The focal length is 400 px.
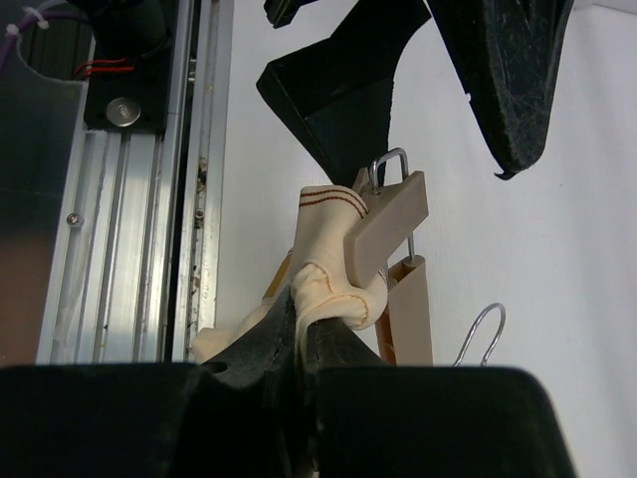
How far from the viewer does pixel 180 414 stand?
0.031m

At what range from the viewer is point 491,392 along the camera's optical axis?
1.27 inches

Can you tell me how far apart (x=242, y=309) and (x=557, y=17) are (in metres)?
0.282

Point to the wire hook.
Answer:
[503,320]

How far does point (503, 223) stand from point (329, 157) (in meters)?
0.268

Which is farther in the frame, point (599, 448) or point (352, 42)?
point (599, 448)

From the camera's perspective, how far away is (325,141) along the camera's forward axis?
177 mm

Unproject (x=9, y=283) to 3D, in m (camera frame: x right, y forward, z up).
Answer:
(-0.251, 0.313, -0.034)

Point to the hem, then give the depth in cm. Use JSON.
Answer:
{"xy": [328, 200], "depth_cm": 14.3}

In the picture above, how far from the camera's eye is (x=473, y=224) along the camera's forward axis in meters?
0.377

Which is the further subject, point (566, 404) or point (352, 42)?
point (566, 404)

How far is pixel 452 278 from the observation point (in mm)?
359

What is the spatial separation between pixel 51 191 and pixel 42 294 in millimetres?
89

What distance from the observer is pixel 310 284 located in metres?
0.125

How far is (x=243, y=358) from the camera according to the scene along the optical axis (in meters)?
0.080

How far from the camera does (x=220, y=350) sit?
0.299 m

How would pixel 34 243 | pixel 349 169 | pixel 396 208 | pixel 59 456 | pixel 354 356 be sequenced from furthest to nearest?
pixel 34 243 > pixel 349 169 > pixel 396 208 > pixel 354 356 > pixel 59 456

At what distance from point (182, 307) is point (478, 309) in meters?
0.258

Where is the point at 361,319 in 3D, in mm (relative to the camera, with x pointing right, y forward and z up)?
(14, 135, -27)
